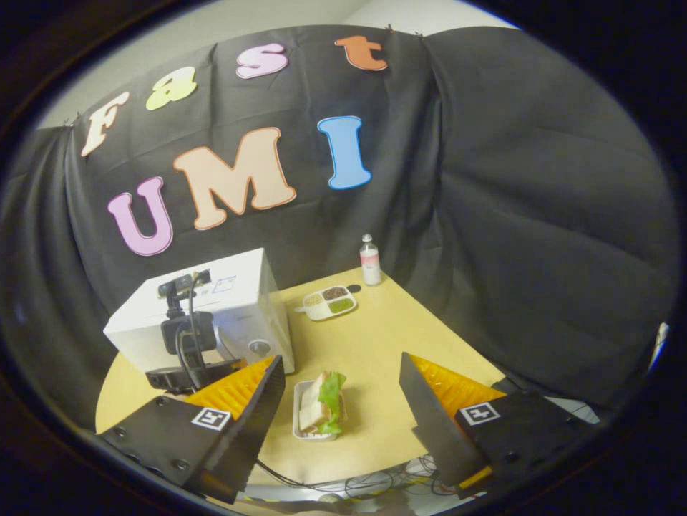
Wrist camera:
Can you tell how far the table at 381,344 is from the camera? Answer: 20.7in.
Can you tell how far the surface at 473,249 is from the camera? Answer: 32.0in.
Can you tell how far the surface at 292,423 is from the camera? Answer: 13.3in.
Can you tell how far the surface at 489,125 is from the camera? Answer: 21.0in.
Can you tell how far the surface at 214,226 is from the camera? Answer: 27.5in.
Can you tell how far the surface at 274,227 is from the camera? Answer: 30.2in.
